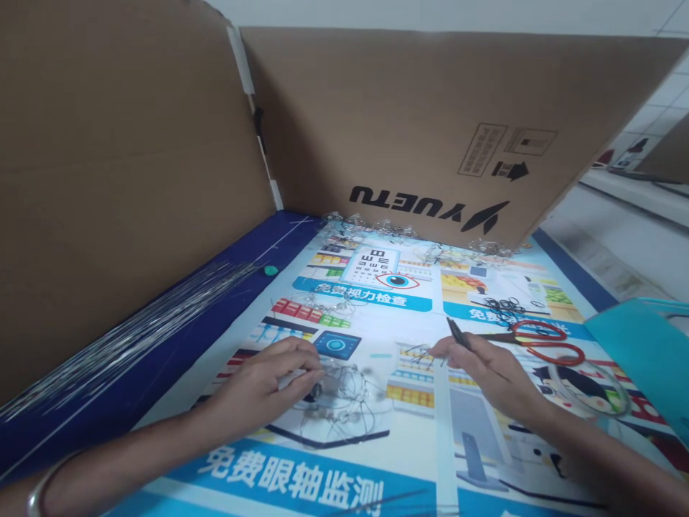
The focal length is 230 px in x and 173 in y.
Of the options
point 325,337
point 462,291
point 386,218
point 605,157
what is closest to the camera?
point 325,337

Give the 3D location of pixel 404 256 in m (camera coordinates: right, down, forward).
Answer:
(0.140, -0.007, 0.507)

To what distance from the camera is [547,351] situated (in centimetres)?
29.7

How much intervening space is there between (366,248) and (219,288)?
30.4 cm

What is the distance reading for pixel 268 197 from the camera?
63.3cm

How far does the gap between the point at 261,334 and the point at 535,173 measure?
22.85 inches

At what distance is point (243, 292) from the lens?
40.9 centimetres

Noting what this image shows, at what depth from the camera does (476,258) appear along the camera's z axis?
1.621ft

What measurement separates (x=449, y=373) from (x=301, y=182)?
0.622 metres

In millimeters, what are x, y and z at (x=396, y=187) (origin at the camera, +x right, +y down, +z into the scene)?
(121, -218, 509)

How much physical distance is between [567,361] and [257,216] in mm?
700

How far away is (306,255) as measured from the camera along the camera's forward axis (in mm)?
505

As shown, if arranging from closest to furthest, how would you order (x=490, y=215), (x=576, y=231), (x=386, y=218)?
(x=490, y=215) < (x=386, y=218) < (x=576, y=231)

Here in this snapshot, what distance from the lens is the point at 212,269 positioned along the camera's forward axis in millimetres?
459

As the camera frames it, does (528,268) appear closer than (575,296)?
No

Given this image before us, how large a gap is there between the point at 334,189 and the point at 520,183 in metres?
0.405

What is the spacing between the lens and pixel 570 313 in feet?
1.208

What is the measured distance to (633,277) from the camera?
0.451m

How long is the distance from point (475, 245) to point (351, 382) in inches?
17.15

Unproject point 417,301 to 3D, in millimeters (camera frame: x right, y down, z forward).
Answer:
(130, 101, 388)

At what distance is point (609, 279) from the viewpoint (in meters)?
0.472

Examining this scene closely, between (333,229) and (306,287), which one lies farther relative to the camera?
(333,229)
